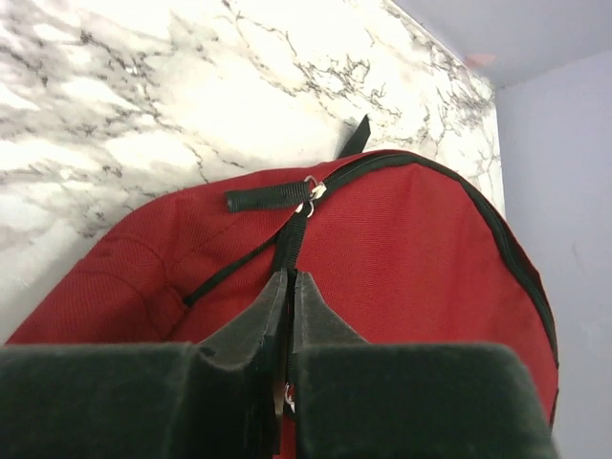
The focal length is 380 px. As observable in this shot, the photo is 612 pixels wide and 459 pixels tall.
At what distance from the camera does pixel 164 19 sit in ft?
0.64

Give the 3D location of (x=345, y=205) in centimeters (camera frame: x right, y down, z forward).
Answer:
(2.0, -1.5, 20.6)

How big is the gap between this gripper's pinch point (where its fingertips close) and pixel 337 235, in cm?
5.8

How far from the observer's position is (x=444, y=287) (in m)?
0.25

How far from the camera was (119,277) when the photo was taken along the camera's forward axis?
0.13 meters

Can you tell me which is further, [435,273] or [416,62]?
[416,62]

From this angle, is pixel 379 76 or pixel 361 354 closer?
pixel 361 354

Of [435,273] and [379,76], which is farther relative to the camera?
[379,76]

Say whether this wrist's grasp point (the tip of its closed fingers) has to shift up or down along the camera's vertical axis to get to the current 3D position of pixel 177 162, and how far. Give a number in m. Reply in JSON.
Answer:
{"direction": "up", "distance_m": 0.056}

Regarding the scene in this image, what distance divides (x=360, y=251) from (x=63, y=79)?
162 millimetres

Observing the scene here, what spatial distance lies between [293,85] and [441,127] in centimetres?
22.1

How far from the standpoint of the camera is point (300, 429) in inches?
1.19

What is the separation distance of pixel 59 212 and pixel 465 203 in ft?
0.81

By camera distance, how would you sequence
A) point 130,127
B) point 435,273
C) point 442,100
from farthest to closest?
point 442,100 → point 435,273 → point 130,127

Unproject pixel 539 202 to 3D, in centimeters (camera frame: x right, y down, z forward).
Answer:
(33.2, -4.3, 53.3)

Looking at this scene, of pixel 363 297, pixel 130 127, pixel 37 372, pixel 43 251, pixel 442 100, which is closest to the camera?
pixel 37 372

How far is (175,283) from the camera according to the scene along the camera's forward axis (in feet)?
0.51

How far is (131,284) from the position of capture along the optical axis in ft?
0.45

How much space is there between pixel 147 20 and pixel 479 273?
0.26 metres

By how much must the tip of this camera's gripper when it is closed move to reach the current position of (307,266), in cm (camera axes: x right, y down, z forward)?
(0.5, -0.3, 3.8)

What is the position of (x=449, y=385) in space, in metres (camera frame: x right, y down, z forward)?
(0.012, 0.013, 0.032)

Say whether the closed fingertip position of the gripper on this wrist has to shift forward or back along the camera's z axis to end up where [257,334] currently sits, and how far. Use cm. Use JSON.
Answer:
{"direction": "back", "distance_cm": 6.3}

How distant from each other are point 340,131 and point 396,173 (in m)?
0.07

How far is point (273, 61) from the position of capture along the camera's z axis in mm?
246

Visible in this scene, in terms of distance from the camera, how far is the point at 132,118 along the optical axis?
0.18 metres

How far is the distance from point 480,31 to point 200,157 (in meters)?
0.39

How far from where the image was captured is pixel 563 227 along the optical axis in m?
0.51
